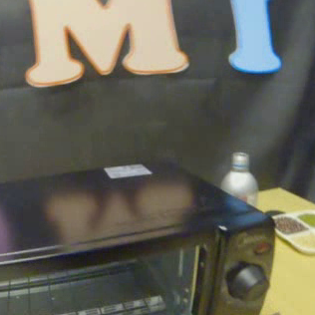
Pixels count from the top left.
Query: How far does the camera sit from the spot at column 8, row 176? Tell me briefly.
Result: The camera is 25.5 in from the spot at column 8, row 176.
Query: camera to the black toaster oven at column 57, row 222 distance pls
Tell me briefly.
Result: It's roughly 9.3 in from the lens.
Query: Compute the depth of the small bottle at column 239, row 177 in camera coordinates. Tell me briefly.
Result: Looks like 19.8 in.
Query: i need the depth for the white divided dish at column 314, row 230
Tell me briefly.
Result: Maybe 23.2 in.
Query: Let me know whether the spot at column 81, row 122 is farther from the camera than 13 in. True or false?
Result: True
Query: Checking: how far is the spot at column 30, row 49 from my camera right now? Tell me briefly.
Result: That's 23.7 in.
